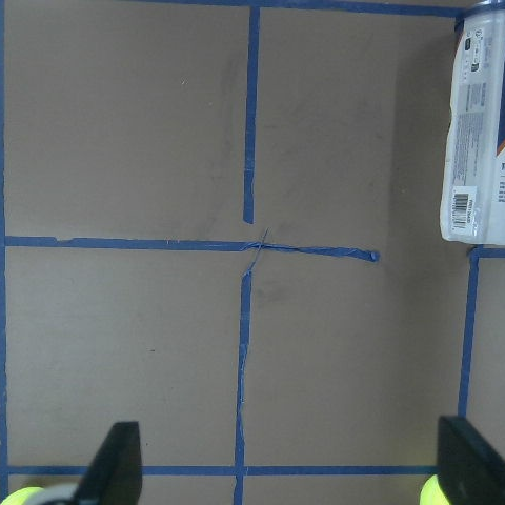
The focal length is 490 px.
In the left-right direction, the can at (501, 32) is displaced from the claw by 20.1 centimeters to the right.
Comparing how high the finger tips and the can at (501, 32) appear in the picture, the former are lower.
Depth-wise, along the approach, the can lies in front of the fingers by 28.2 centimeters.
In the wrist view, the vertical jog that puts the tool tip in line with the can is 22.0 centimeters up.
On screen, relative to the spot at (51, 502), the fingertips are higher.
